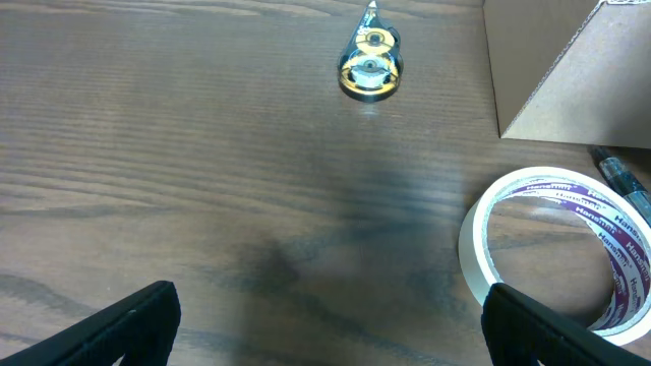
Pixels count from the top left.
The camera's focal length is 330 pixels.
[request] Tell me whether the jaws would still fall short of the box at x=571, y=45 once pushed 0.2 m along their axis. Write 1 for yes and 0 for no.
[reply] 0
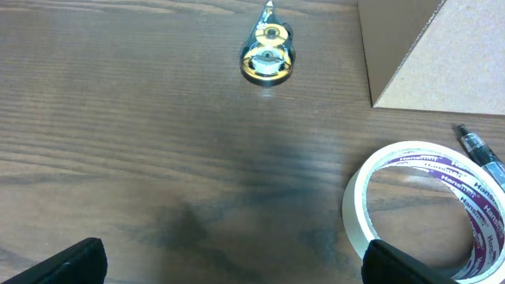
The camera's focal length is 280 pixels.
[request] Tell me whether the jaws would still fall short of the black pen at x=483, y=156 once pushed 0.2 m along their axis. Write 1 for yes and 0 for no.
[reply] 0
